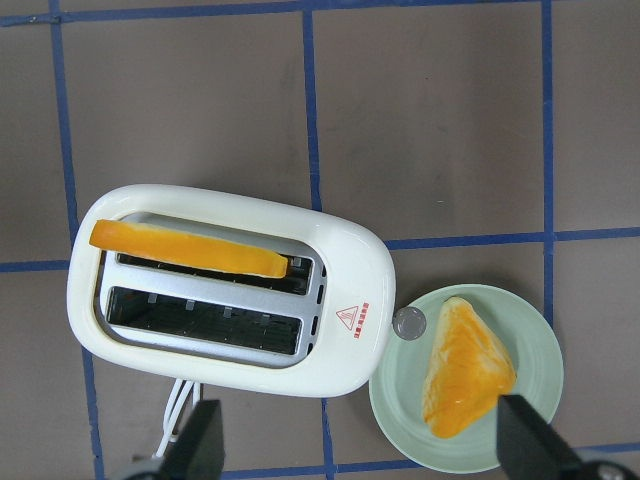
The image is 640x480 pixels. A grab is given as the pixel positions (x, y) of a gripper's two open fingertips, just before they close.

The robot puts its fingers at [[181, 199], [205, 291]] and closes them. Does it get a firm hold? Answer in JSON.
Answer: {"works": true}

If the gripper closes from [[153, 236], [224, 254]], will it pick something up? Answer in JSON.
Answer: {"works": false, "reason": "too_narrow"}

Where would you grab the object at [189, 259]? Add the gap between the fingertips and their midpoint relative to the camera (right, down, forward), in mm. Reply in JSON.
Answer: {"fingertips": [[187, 281], [201, 212]], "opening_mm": 39, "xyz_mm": [-71, 4, 259]}

